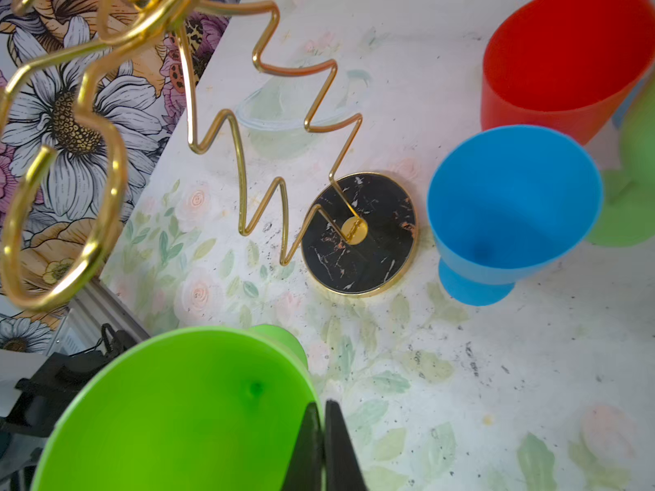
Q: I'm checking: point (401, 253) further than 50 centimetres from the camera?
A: nope
